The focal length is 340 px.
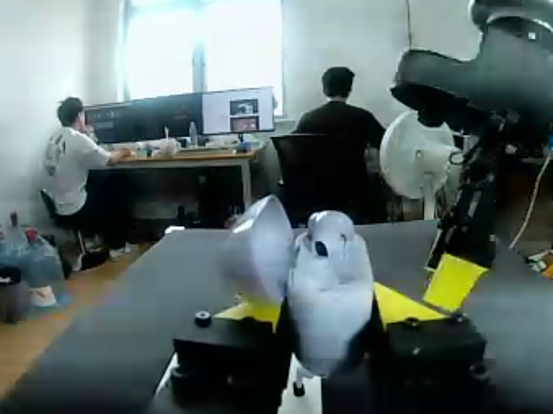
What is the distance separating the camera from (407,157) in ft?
3.861

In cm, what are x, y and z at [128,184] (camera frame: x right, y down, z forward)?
(-129.1, -15.2, 278.2)

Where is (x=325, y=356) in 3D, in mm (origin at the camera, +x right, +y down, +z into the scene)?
(13, 45, 96)

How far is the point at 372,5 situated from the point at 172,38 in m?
1.802

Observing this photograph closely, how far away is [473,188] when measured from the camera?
0.688 feet

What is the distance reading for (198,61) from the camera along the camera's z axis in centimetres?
276.2

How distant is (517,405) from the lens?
213mm

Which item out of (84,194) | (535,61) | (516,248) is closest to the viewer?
(535,61)

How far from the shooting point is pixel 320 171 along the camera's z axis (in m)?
1.815

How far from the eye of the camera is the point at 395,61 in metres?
2.491

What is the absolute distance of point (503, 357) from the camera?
0.279 metres

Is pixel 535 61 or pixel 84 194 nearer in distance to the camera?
pixel 535 61

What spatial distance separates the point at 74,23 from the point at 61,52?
0.337 metres

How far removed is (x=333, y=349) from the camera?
0.312ft

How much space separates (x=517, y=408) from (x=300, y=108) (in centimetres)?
271.2

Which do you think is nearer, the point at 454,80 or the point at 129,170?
the point at 454,80

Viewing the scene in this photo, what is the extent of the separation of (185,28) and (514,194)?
112.64 inches

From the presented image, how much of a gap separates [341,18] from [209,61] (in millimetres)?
1195

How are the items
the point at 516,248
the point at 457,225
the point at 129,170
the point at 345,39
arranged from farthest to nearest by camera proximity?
the point at 129,170 → the point at 345,39 → the point at 516,248 → the point at 457,225

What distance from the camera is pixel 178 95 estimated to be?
2542 millimetres

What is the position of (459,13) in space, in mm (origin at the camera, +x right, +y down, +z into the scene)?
(1518, -1615, 2260)

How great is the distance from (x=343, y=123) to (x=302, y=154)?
0.304 metres

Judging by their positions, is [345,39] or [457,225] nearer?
[457,225]
